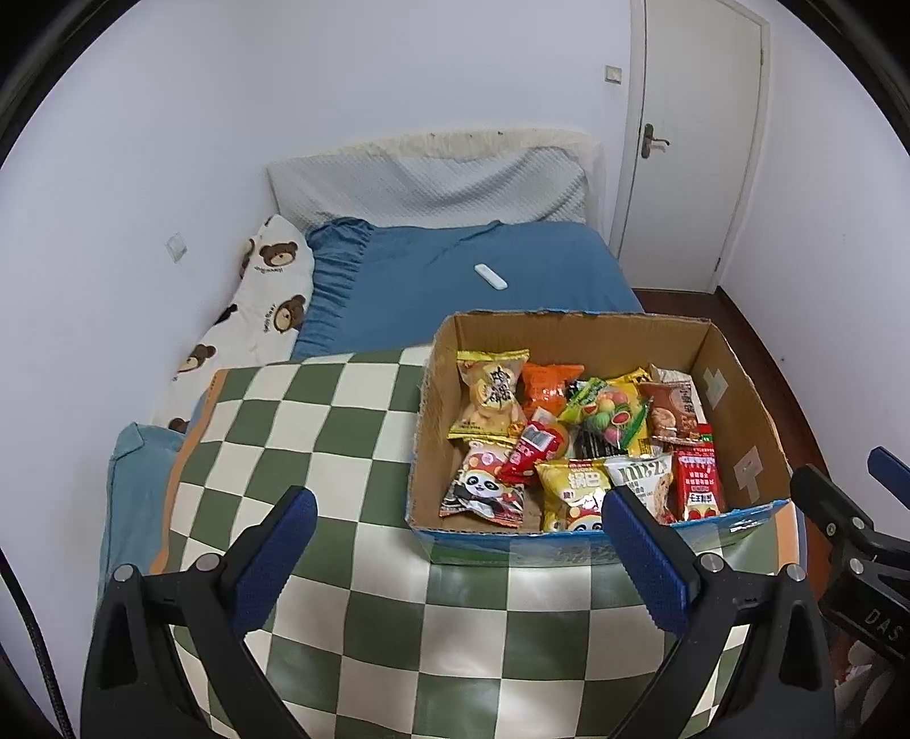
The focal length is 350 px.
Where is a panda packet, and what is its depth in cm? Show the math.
Position in the image: (475, 491)
Endpoints: (454, 477), (523, 488)
Size in pixels = √((523 − 454)² + (488 − 477)²) = 70 px
Physical size ≈ 6.8 cm
Depth = focal length × physical size / size in pixels = 350 × 6.8 / 70 = 34.0 cm
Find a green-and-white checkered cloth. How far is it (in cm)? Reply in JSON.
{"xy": [384, 642], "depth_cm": 26.2}
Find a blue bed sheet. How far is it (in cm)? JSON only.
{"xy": [384, 286], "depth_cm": 120.4}
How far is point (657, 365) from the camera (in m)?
0.402
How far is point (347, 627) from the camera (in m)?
0.269
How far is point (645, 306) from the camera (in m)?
1.771
